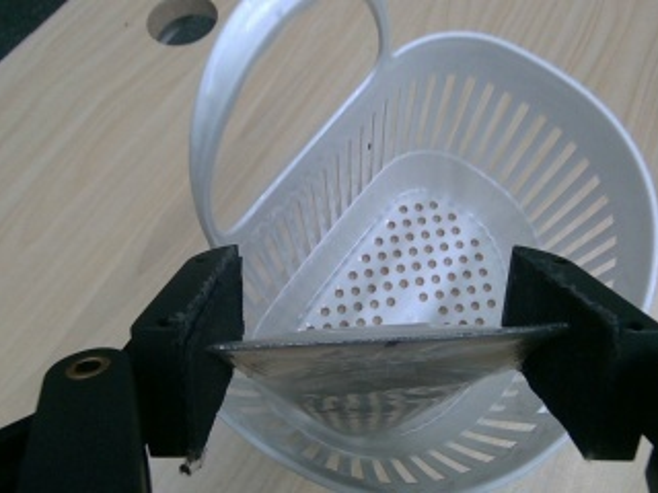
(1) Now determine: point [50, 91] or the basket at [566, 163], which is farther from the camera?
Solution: Point [50, 91]
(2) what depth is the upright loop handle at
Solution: 9.8 centimeters
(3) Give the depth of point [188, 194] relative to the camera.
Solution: 26.0 centimeters
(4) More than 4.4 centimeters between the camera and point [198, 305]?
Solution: Yes
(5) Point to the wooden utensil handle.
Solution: No wooden utensil handle in view
